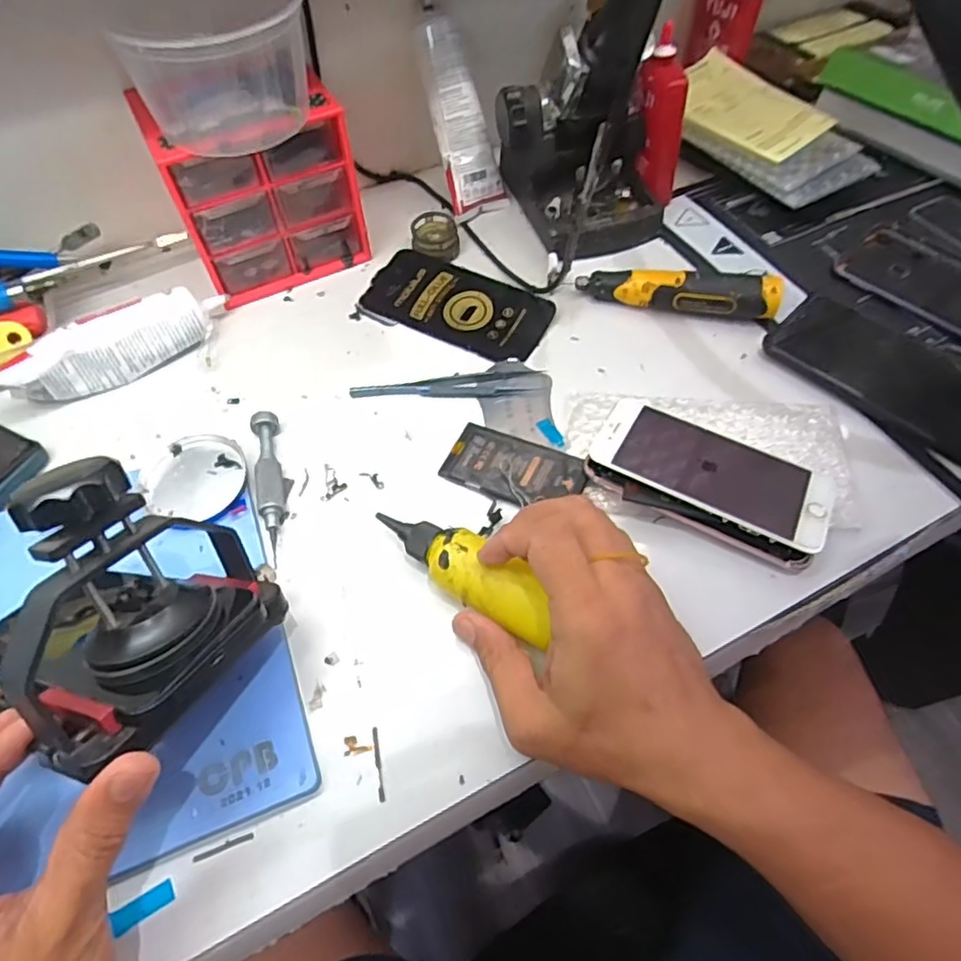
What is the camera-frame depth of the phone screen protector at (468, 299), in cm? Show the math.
Edges: (372, 278), (542, 338)
Actual span parallel to the image plane ≈ 13.8 cm
Apparent span = √((542 − 372)² + (338 − 278)²) = 180 px
Focal length ≈ 620 px
Depth = focal length × actual span ÷ apparent span = 620 × 13.8 ÷ 180 = 47.5 cm
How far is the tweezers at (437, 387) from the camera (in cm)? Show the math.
Edges: (351, 397), (546, 373)
Actual span parallel to the image plane ≈ 13.6 cm
Apparent span = √((546 − 351)² + (397 − 373)²) = 196 px
Depth = focal length × actual span ÷ apparent span = 620 × 13.6 ÷ 196 = 43.0 cm
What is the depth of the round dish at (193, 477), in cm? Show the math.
Edges: (140, 477), (247, 477)
Actual span parallel to the image plane ≈ 6.6 cm
Apparent span = 247 − 140 = 107 px
Depth = focal length × actual span ÷ apparent span = 620 × 6.6 ÷ 107 = 38.2 cm
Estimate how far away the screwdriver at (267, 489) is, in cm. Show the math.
Edges: (257, 412), (276, 567)
Actual span parallel to the image plane ≈ 9.7 cm
Apparent span = √((276 − 257)² + (567 − 412)²) = 156 px
Depth = focal length × actual span ÷ apparent span = 620 × 9.7 ÷ 156 = 38.6 cm
